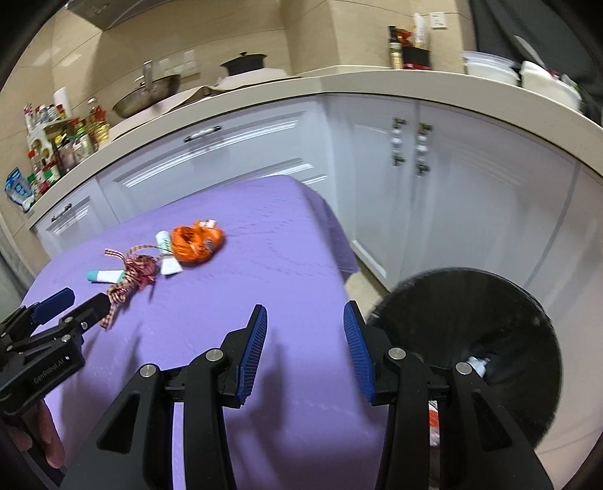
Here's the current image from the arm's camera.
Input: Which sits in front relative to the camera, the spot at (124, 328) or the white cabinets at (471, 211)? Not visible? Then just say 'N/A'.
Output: For the spot at (124, 328) versus the white cabinets at (471, 211), closer to the camera is the spot at (124, 328).
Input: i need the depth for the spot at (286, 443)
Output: The spot at (286, 443) appears at a camera distance of 9.8 cm.
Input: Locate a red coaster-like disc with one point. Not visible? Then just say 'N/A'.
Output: N/A
